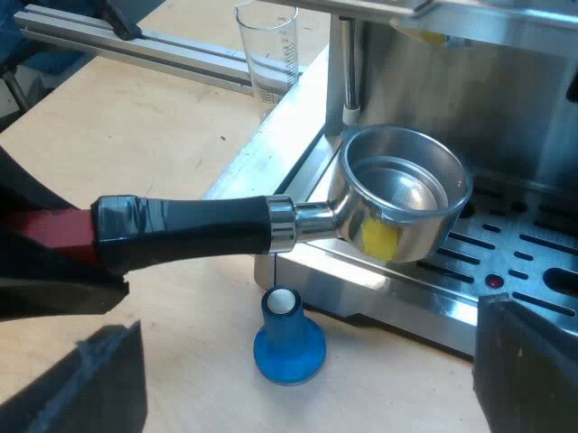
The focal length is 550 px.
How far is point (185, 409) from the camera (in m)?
0.369
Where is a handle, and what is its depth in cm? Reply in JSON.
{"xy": [141, 232], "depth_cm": 22.0}
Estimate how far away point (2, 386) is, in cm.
39.0
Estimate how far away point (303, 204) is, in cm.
25.0
